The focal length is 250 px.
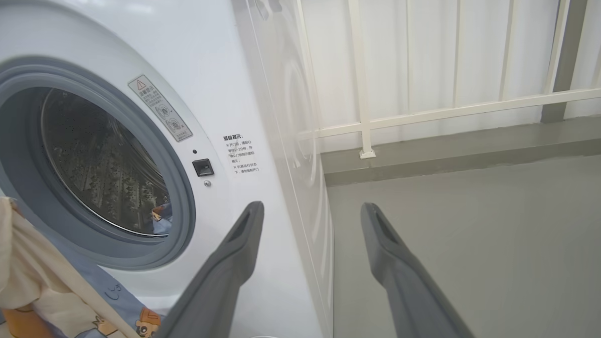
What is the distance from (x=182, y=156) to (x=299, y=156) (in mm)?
171

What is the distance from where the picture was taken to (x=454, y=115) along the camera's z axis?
3.544 ft

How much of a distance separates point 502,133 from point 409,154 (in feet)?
1.462

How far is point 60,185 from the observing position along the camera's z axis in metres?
0.455

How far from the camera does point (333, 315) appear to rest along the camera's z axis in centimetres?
55.3

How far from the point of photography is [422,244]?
0.707 m

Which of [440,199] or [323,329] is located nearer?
[323,329]

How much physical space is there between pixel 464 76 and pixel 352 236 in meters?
0.830

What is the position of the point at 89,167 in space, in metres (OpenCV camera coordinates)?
(-0.519, -0.004, 0.606)

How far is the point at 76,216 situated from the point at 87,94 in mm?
300

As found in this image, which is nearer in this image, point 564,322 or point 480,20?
point 564,322

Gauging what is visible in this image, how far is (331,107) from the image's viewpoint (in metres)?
1.156

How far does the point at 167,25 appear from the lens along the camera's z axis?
0.234 metres

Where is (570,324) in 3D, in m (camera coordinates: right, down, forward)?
(0.528, 0.303, 0.416)

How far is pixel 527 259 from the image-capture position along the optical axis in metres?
0.578

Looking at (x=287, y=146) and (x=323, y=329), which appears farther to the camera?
(x=323, y=329)

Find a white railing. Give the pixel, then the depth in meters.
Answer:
(456, 109), 1.071 meters

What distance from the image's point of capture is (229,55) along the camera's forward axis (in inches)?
9.40
